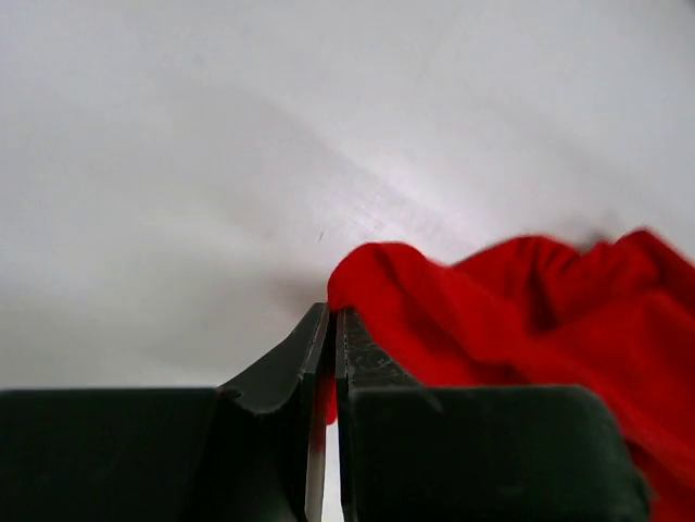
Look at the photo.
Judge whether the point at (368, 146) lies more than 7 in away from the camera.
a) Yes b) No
a
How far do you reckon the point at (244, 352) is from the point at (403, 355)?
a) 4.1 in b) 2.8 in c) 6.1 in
a
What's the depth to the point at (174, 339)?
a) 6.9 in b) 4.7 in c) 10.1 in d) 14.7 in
c
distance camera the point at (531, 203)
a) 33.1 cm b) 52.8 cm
a
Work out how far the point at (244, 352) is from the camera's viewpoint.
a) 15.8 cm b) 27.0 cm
b
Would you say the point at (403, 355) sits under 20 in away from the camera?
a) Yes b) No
a
